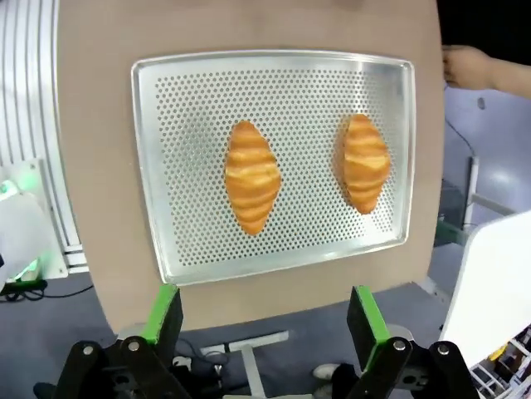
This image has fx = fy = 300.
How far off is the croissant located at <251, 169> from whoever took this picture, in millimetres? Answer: About 353 millimetres.
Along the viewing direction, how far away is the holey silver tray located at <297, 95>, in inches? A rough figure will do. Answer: About 15 inches.
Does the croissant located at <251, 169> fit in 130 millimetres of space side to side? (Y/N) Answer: Y.
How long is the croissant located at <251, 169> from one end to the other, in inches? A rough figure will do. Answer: About 6 inches.
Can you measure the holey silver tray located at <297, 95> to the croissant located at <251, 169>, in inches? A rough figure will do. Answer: About 5 inches.
